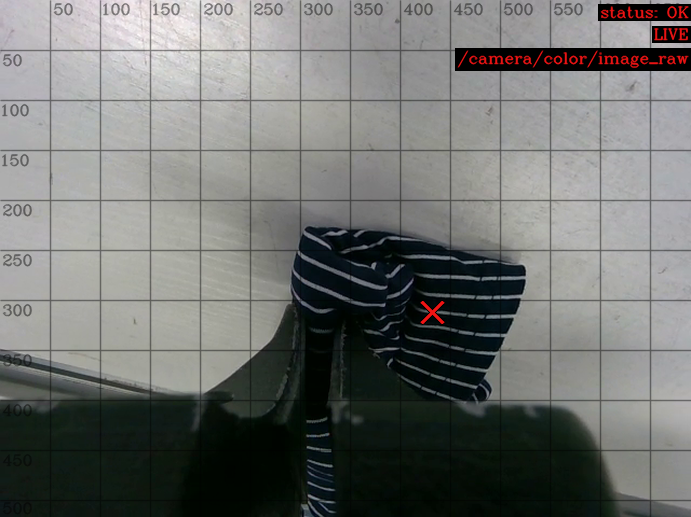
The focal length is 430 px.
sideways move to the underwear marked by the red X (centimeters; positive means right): +3.7
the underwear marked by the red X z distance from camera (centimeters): 15.3
